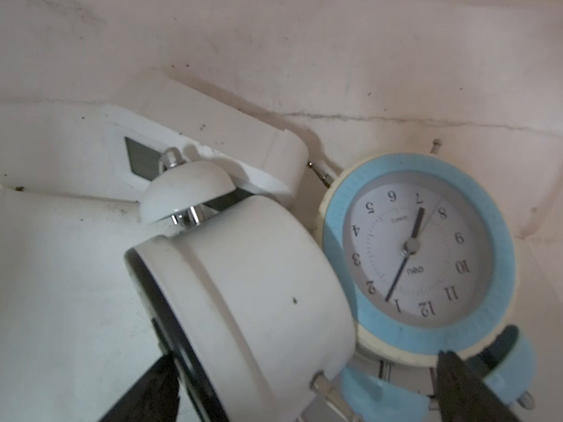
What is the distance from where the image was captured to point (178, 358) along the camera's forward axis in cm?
9.5

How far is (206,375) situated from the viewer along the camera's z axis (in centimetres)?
9.0

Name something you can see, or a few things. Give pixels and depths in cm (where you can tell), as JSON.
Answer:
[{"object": "white alarm clock", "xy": [245, 295]}, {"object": "blue alarm clock", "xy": [416, 253], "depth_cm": 13.5}]

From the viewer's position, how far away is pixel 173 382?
3.83 inches

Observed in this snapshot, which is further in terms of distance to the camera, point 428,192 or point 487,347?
point 428,192

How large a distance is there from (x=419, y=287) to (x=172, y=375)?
0.296 ft

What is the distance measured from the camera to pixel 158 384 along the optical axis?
0.088 meters

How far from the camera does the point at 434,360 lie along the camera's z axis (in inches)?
4.56

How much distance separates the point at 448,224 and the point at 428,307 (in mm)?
34

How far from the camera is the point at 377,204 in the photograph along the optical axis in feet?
0.457

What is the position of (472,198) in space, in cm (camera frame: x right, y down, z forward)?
(8.1, -0.5, 13.6)

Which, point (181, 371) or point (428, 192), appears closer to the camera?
point (181, 371)

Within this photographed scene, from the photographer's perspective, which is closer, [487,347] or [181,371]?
[181,371]

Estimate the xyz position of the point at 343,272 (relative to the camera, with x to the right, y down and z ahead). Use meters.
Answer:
(0.024, 0.021, 0.127)

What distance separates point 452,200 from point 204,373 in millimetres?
114

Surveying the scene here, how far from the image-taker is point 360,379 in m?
0.127

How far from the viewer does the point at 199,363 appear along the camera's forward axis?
91 millimetres
